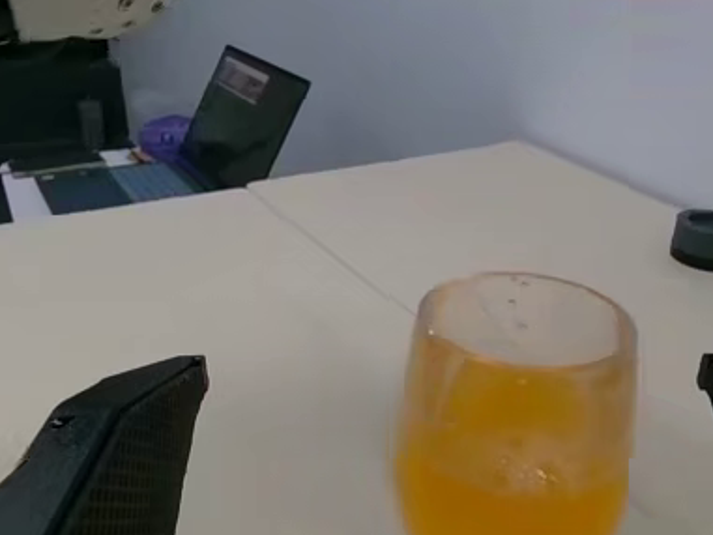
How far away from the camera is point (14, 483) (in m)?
0.07

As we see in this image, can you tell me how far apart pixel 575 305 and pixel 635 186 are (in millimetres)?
671

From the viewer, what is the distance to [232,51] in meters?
1.18

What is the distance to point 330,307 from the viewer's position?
21.88 inches

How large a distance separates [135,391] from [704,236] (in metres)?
0.63

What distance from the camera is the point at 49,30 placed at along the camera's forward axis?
242 mm

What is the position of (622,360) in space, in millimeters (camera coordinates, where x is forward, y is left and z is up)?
(195, -72, -25)

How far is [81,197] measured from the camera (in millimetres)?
1070

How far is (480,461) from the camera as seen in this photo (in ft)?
0.62

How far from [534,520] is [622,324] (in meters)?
0.06

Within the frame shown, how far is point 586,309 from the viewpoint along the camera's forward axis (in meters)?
0.21

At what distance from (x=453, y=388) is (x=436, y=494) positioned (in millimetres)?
32

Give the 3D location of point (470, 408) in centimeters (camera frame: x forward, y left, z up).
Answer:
(18.8, -3.0, -3.7)

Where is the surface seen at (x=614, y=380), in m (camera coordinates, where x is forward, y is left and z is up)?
(0.191, -0.068, -0.030)

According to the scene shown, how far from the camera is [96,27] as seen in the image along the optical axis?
0.25 m

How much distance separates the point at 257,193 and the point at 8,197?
48.3 cm

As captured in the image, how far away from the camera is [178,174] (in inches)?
45.57

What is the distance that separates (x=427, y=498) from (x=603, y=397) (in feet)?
0.18
